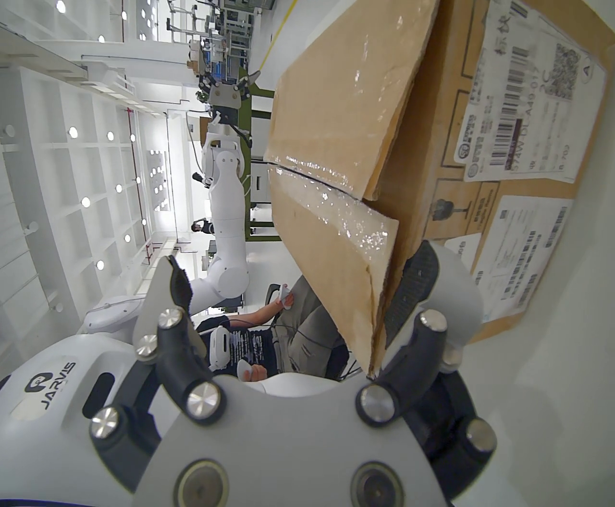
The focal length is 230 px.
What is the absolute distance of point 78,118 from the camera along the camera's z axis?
4719 millimetres

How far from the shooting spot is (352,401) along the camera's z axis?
0.187 feet

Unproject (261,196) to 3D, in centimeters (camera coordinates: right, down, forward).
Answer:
(-37.2, -46.8, 217.7)

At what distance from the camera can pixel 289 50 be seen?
246.8 cm

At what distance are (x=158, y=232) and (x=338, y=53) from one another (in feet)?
25.729

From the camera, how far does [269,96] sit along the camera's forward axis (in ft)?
2.986

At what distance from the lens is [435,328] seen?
0.224 feet

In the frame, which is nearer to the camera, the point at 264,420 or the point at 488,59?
the point at 264,420

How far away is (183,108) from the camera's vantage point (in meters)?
5.872

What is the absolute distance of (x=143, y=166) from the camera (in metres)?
6.365

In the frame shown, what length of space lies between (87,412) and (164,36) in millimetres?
7833

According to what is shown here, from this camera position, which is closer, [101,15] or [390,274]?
[390,274]

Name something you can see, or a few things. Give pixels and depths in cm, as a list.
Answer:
- labelled end wall [524,95]: 10.3 cm

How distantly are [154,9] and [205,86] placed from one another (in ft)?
25.253

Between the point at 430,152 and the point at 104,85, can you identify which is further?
the point at 104,85

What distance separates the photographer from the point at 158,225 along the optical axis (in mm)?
6708

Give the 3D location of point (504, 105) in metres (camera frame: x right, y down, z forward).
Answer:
(0.102, -0.069, 0.103)

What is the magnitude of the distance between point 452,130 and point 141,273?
25.108 feet
